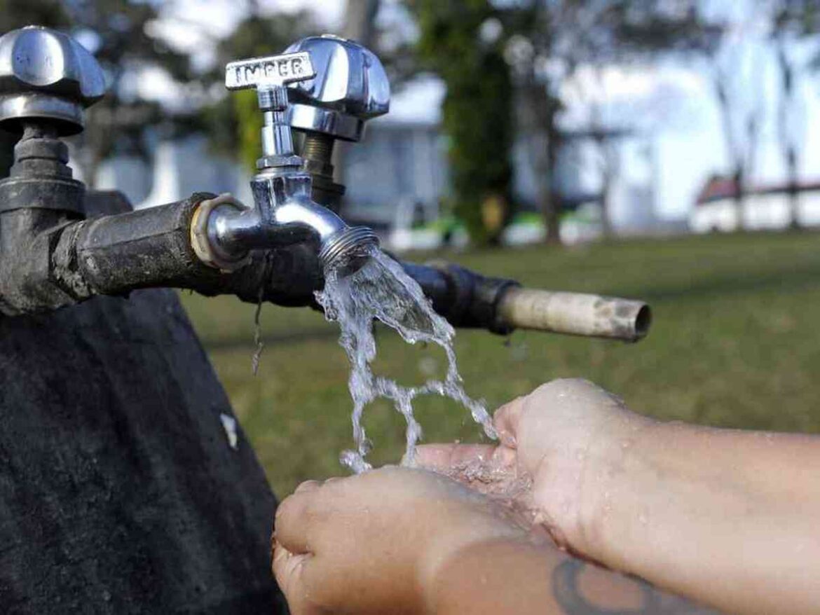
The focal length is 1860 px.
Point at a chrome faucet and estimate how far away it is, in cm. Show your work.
Location: (275, 183)
Edges: (270, 57), (276, 246)
Size in the image = √((276 − 270)² + (246 − 57)²) = 189 px
True size ≈ 9.0 cm
Distance from the camera = focal length × true size / size in the image = 1860 × 9.0 / 189 = 88.6 cm
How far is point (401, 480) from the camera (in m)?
0.837
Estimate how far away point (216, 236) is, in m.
0.901
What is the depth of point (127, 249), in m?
0.923
